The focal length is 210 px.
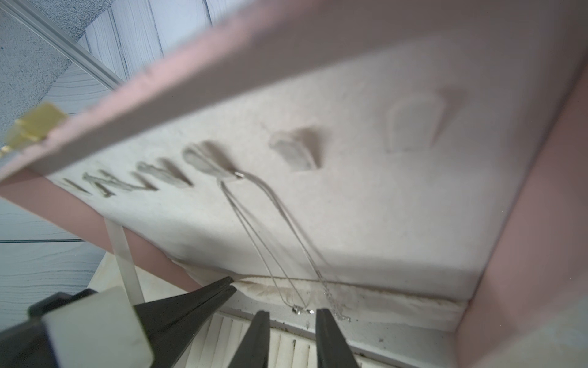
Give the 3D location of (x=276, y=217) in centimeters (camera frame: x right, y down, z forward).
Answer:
(-0.6, 0.9, 8.7)

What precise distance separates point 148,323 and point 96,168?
0.283 ft

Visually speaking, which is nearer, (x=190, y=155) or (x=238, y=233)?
(x=190, y=155)

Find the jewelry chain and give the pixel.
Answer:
[268, 262]

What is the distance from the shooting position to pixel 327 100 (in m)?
0.04

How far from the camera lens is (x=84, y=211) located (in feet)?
0.45

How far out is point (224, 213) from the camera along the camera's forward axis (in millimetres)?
98

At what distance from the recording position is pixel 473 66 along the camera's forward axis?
38mm

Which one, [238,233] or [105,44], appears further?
[105,44]

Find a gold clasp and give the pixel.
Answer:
(34, 124)

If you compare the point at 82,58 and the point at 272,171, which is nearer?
the point at 272,171

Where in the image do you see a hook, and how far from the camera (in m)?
(226, 174), 0.070 m

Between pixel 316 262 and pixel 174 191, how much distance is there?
79mm

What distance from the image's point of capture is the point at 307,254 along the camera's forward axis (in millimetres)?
110

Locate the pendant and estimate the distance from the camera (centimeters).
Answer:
(299,309), 15.3 centimeters

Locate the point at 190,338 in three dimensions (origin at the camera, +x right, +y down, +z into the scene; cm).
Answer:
(-6.4, 8.6, 13.1)

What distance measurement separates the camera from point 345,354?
65mm

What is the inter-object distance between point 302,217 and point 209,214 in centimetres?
5.0

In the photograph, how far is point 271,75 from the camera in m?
0.04

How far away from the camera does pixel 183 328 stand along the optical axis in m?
0.13

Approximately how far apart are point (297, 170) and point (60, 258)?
71.4 cm
